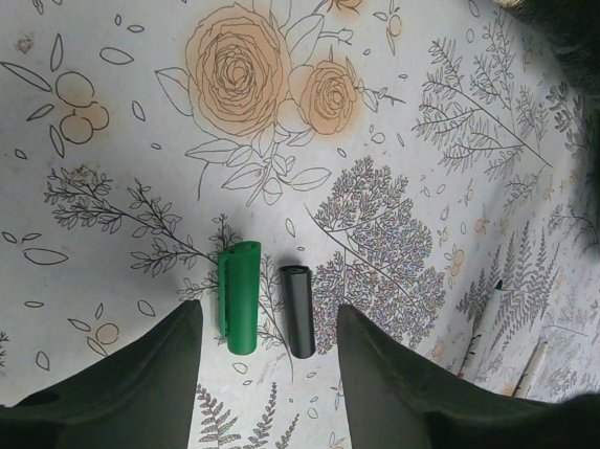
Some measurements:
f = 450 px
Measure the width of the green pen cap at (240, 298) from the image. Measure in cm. 1.4 centimeters
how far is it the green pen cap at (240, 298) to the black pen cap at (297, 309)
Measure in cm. 3.0 centimeters
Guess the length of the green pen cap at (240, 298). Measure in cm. 4.2 centimeters
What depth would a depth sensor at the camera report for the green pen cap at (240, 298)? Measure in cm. 15.8 centimeters
